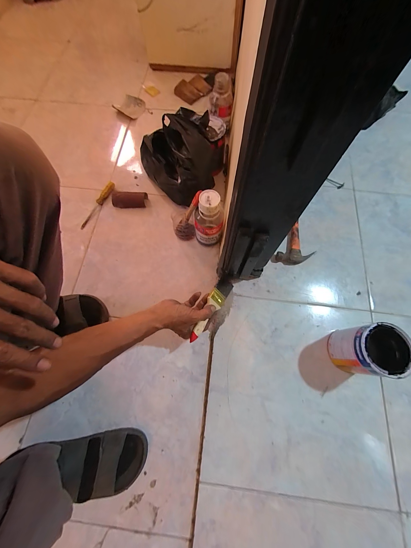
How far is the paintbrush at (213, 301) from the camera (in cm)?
50.0
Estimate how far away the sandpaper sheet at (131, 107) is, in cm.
80.4
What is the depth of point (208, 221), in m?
0.53
